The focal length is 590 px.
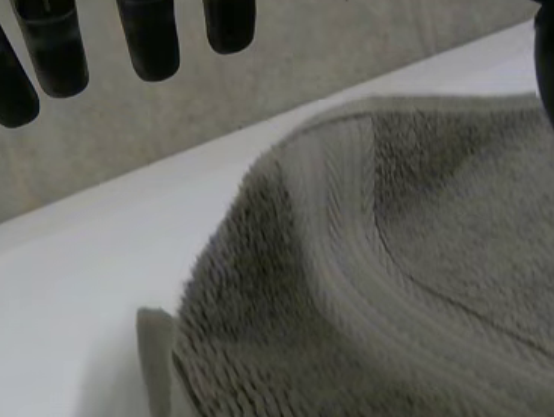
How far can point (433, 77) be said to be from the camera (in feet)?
1.951

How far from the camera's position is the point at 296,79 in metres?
0.665

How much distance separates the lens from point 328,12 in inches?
25.66

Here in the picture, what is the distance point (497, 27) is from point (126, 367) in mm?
572

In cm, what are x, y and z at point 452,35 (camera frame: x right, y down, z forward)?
(19.1, -18.7, 68.1)

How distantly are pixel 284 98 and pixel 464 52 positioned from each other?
7.57 inches

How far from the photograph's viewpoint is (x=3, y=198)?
0.647 m

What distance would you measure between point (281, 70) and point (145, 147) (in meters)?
0.170

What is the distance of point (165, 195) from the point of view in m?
0.517

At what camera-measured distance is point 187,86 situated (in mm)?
648

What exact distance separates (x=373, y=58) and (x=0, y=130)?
1.343 ft

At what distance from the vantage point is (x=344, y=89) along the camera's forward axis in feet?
2.214

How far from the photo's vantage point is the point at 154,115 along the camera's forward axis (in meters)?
0.650

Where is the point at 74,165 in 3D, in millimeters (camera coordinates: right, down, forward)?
(-223, -47, 650)

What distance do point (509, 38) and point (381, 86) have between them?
0.140 meters

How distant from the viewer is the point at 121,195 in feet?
1.853

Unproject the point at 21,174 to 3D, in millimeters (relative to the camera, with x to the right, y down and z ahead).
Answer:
(-280, -37, 644)
